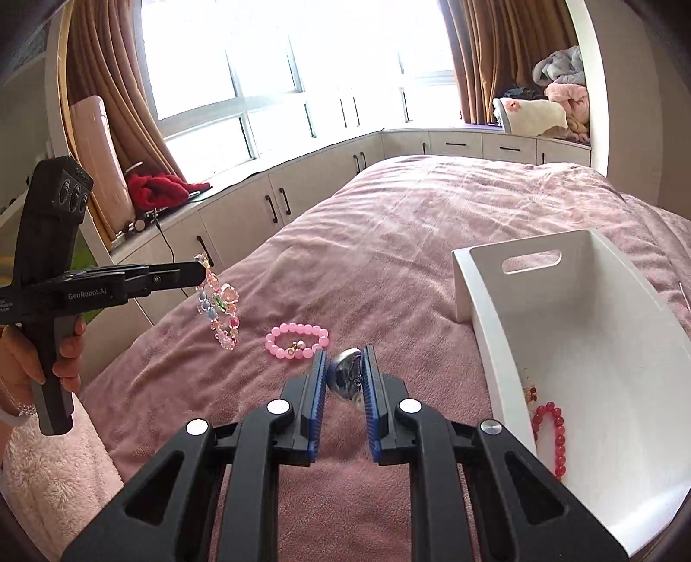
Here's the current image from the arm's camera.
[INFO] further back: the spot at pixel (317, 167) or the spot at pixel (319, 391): The spot at pixel (317, 167).
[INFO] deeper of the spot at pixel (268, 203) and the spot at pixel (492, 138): The spot at pixel (492, 138).
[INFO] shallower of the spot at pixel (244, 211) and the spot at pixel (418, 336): The spot at pixel (418, 336).
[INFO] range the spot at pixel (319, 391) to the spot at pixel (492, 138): 1741 millimeters.
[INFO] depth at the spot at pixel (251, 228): 1008 millimeters.
